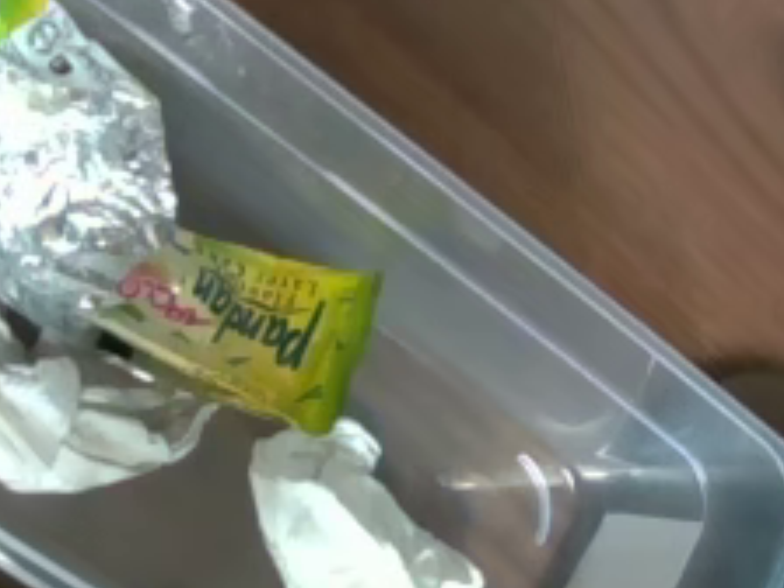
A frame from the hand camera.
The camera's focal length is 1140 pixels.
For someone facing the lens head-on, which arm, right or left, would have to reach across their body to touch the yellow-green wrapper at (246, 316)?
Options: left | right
left
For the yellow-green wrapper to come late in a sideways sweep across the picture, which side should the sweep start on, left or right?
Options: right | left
right
